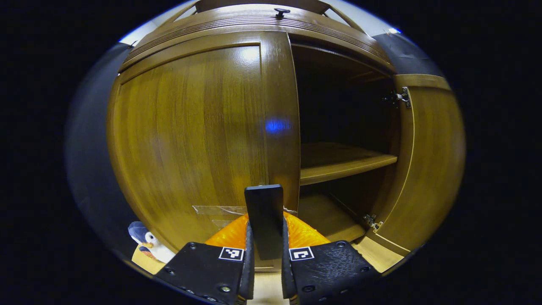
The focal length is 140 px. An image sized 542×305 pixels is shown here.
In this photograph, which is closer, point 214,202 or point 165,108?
point 165,108

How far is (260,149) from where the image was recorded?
0.424 ft

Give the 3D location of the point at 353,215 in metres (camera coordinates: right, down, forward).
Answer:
(0.287, 0.246, 0.354)

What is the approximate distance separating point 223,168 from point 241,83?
96 mm

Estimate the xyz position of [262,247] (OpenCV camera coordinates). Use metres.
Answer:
(-0.009, 0.119, 0.115)

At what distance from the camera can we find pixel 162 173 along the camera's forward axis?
0.119 m

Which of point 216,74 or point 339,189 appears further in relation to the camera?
point 339,189

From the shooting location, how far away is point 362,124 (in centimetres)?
29.6

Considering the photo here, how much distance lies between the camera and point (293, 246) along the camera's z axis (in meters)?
0.073

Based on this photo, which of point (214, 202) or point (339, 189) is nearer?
point (214, 202)

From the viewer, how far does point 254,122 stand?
4.75 inches

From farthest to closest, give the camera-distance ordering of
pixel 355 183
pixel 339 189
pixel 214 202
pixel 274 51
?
pixel 339 189
pixel 355 183
pixel 214 202
pixel 274 51

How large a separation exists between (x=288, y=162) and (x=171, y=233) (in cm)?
23.9

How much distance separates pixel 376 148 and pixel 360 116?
0.110 m

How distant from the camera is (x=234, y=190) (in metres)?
0.138

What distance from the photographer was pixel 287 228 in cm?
9.9

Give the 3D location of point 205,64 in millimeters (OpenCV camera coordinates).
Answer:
(-66, -101, 96)

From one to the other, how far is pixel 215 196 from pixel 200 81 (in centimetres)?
14.1

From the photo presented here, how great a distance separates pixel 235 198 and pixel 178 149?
0.287 ft

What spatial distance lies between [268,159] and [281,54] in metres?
0.127

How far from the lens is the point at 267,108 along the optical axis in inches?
4.67

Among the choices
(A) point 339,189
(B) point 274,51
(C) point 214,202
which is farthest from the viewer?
(A) point 339,189

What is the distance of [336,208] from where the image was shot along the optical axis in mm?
440
